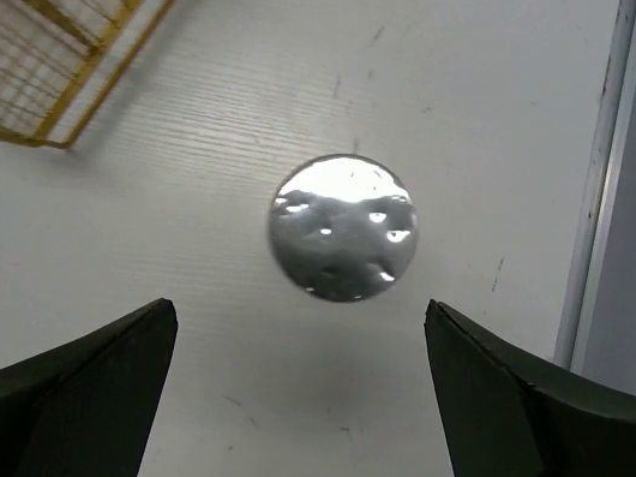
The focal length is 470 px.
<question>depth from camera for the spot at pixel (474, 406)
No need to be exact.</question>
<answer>0.10 m</answer>
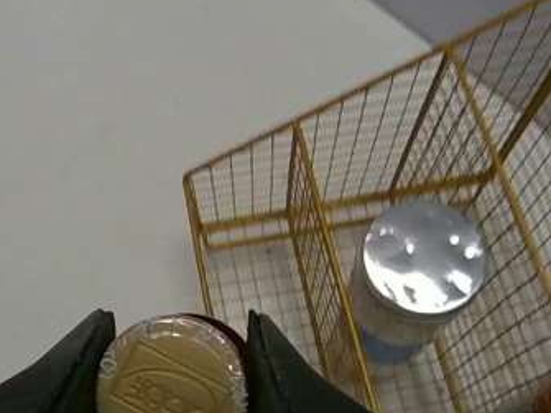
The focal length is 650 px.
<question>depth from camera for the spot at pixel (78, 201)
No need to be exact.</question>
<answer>0.53 m</answer>
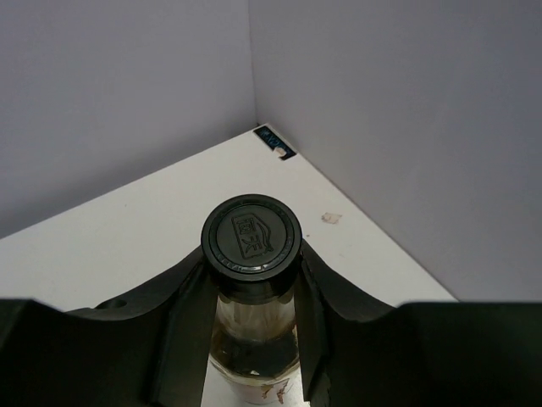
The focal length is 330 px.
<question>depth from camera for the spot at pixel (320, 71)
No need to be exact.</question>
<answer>0.49 m</answer>
